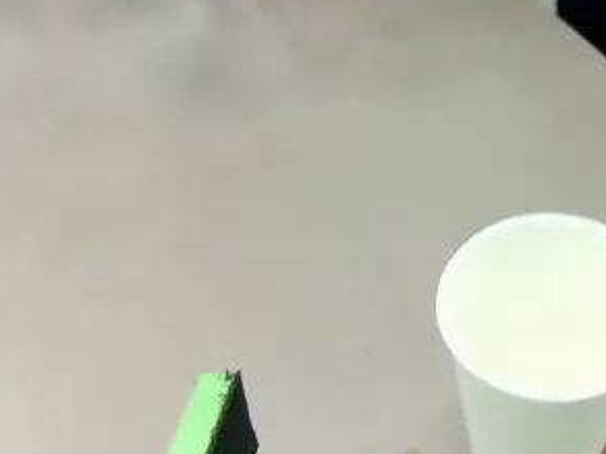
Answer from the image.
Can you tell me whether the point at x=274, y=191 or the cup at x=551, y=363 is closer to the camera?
cup at x=551, y=363

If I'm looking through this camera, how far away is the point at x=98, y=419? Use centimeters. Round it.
47

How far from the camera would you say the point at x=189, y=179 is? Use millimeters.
600

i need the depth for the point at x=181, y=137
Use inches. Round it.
25

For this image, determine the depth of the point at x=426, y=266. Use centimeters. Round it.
50

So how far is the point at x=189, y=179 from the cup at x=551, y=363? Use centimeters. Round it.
35

